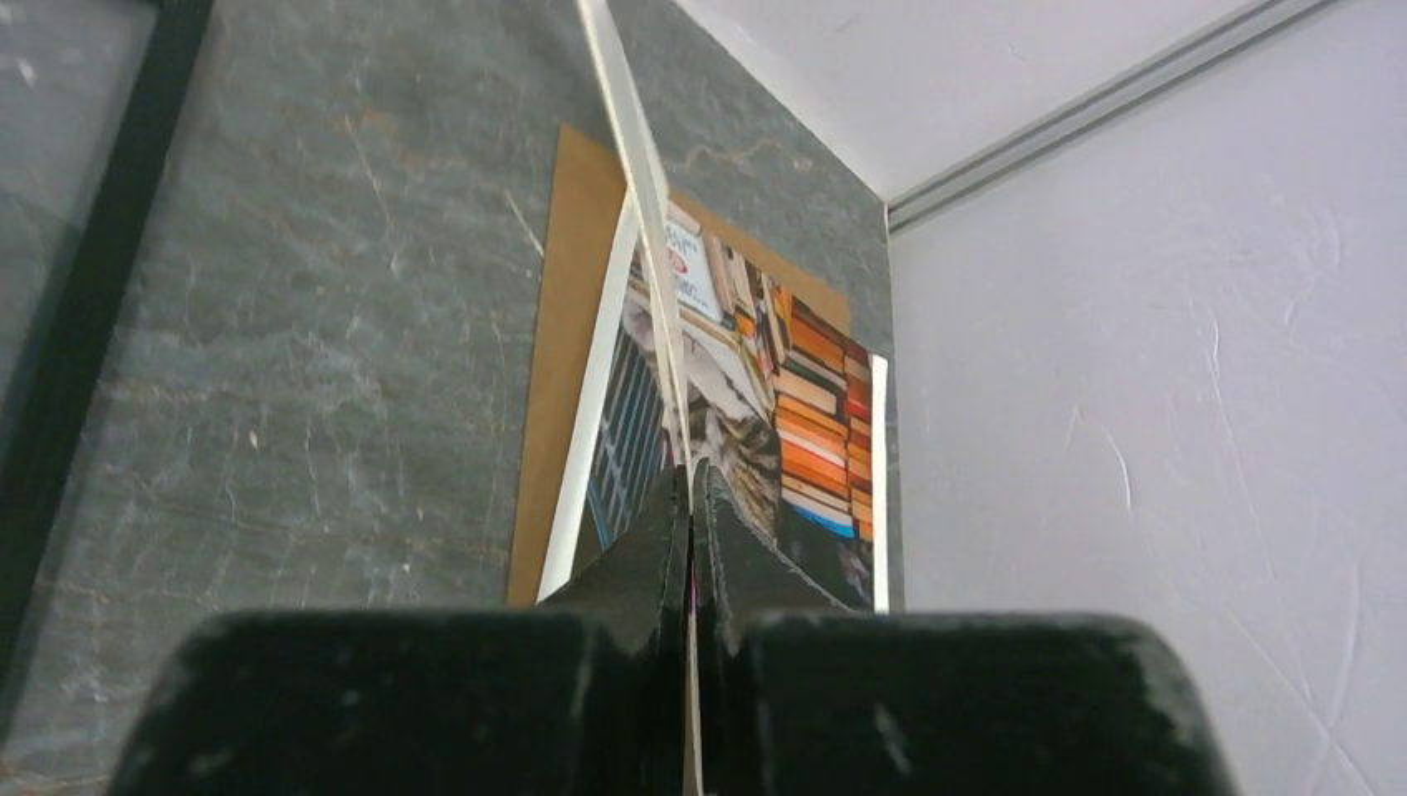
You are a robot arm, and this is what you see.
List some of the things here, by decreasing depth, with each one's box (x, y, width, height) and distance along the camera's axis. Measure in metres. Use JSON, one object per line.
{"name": "printed photo poster", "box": [577, 204, 297, 406], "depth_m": 0.528}
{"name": "brown cardboard sheet", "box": [506, 126, 344, 481], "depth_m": 0.457}
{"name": "black frame", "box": [0, 0, 212, 678], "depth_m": 0.241}

